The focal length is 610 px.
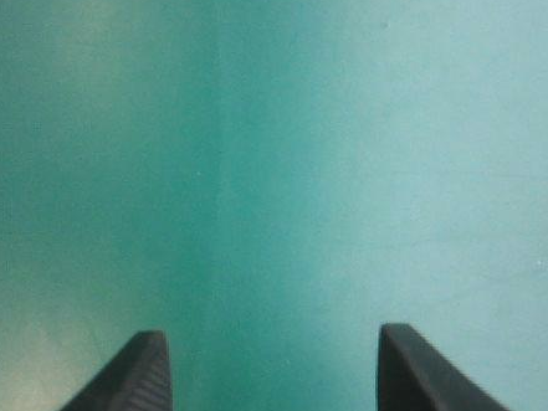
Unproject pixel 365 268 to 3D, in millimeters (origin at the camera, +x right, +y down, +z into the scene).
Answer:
(41, 28, 274)

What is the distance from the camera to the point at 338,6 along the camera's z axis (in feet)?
0.99

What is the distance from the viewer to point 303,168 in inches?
11.20

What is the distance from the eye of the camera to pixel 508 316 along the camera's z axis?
0.27 meters

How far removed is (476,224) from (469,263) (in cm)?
1.8

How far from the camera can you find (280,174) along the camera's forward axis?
11.19 inches

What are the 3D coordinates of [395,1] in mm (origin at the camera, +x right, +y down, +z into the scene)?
(59, -99, 301)

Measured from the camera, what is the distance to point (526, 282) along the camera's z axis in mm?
272

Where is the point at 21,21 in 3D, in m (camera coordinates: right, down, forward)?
(-0.124, -0.090, 0.303)

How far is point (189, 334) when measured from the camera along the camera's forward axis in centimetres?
26.9

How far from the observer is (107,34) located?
30.1 centimetres

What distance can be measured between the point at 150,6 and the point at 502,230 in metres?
0.20

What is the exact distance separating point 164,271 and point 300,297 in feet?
0.20

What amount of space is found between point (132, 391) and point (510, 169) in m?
0.23

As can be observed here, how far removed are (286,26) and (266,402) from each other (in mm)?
176

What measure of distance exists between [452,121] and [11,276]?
0.700 ft

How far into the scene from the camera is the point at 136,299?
0.27m

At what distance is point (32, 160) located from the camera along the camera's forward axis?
11.31 inches
